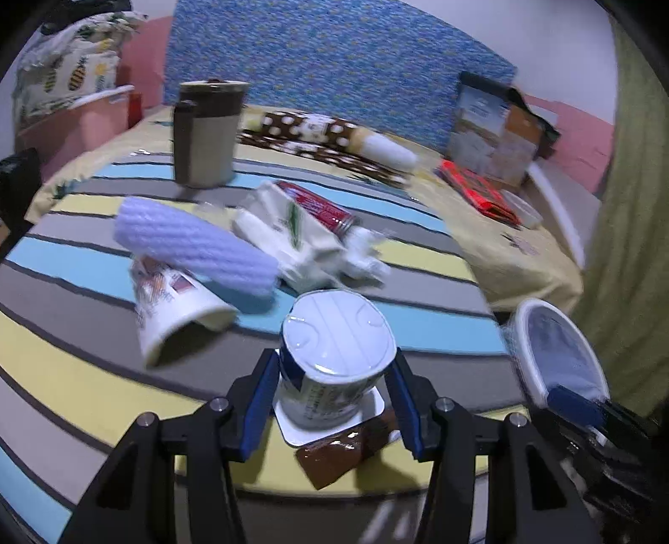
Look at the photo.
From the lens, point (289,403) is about 12.0 centimetres away.
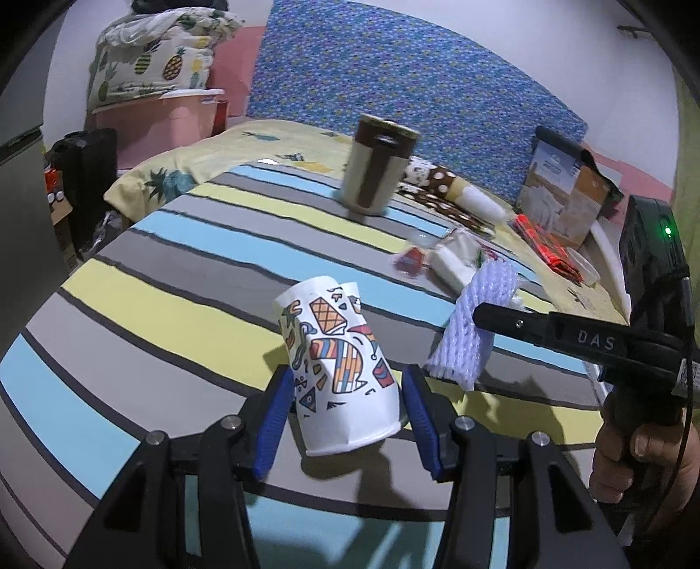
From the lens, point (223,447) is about 6.2 centimetres away.
